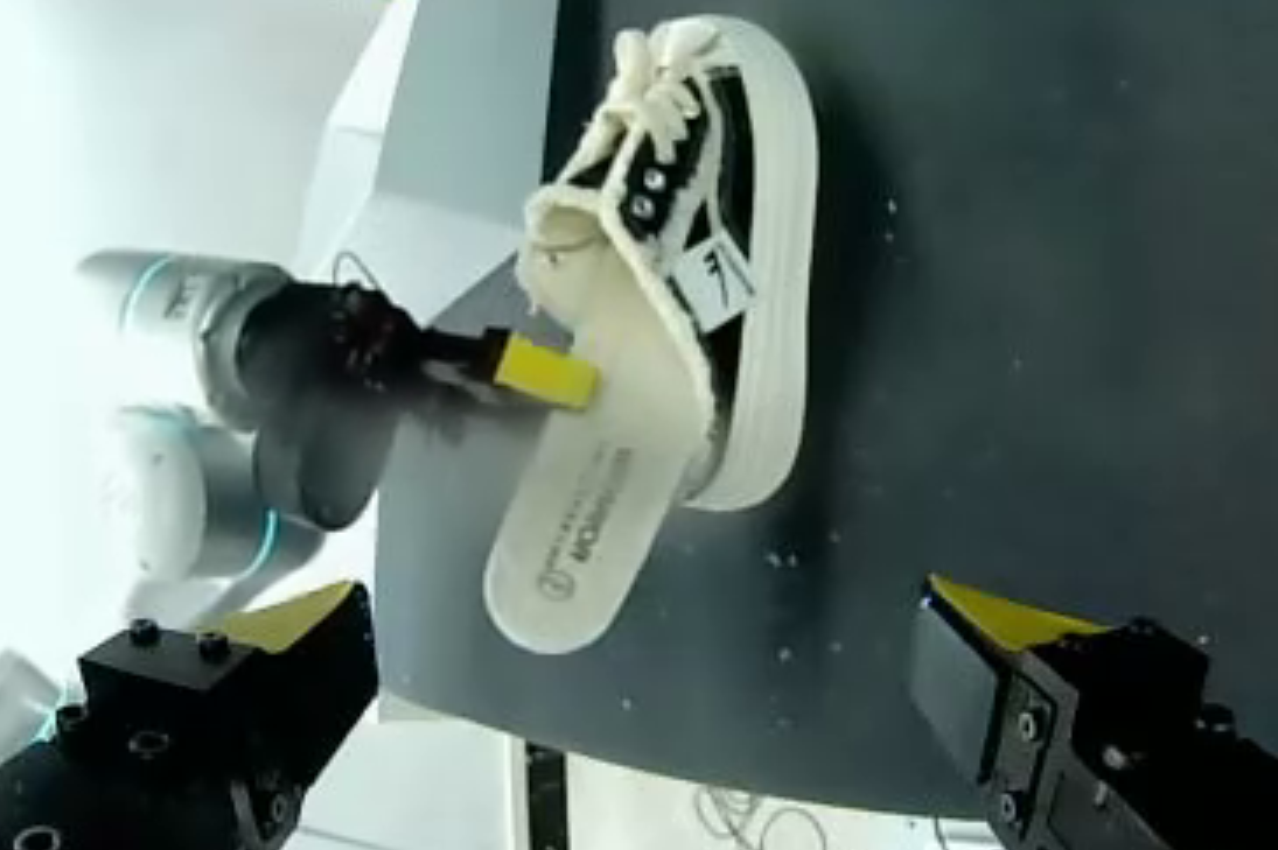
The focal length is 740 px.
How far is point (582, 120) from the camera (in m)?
0.576
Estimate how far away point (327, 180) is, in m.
0.853
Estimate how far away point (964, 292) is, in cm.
26.7
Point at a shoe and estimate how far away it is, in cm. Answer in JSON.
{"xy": [677, 225], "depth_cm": 31.2}
